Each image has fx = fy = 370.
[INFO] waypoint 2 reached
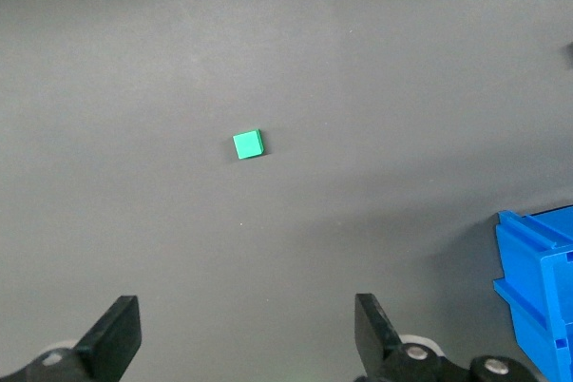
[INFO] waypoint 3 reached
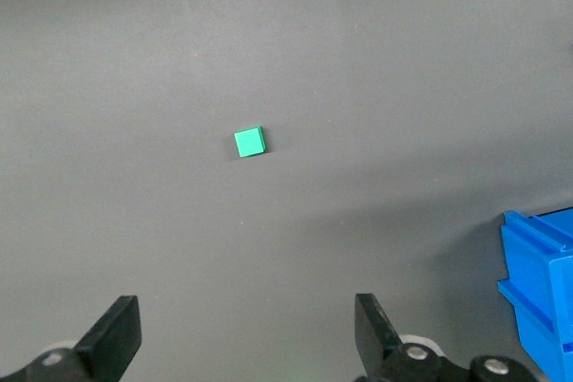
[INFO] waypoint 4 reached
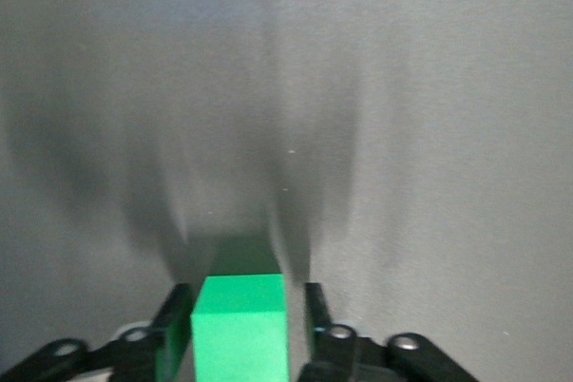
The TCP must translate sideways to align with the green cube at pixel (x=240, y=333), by 1 mm to the left.
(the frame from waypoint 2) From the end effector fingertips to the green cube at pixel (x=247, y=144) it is 416 mm.
